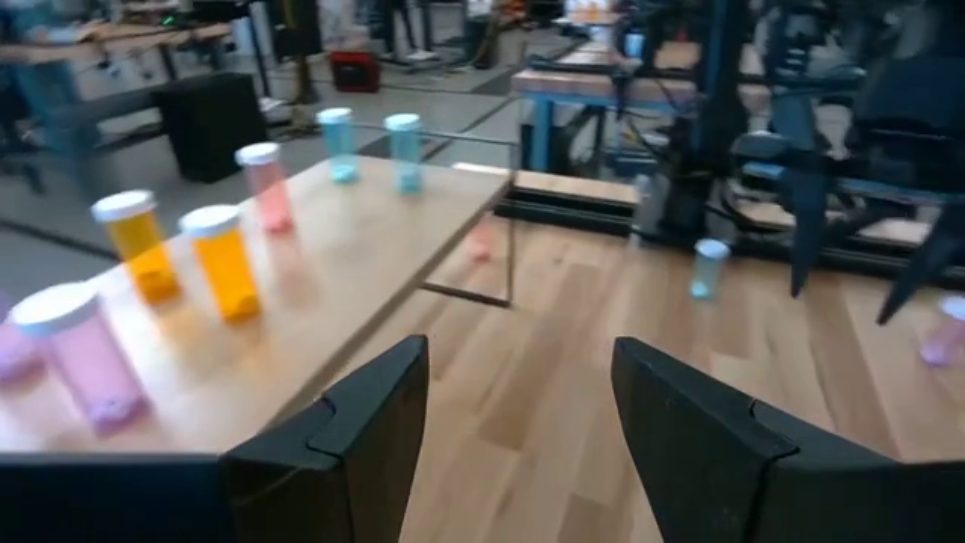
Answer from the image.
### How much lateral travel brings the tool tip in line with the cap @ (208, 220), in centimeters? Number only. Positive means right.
-15.1

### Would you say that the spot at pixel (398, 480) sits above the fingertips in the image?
Nope

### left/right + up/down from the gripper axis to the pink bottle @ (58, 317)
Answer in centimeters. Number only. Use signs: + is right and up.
[-17.1, -2.1]

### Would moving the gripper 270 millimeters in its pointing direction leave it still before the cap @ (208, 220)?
Nope

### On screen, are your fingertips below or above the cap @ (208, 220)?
Below

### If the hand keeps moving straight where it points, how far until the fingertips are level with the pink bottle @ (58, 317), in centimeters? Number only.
6.8

